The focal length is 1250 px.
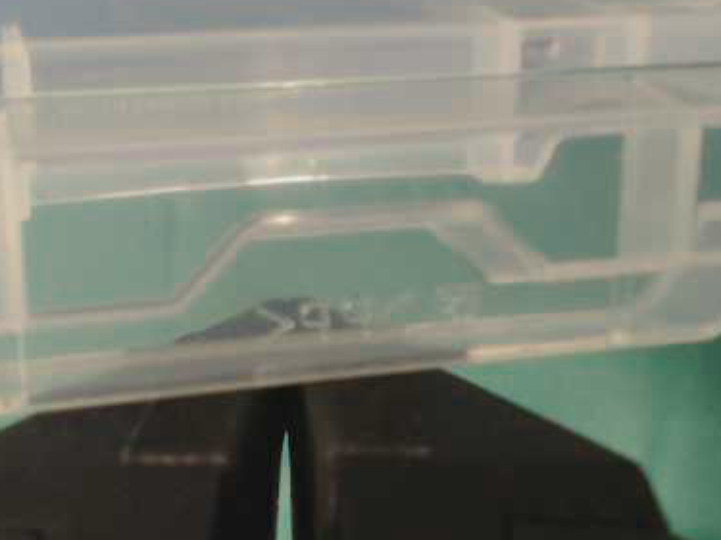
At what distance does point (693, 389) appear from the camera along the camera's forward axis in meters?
0.407

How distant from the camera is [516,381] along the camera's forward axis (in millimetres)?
389

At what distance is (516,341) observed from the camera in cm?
12.0

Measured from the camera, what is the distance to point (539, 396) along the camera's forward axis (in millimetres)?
392

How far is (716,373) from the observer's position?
0.407 meters

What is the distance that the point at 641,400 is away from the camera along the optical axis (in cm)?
40.3

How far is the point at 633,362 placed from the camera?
1.307 feet
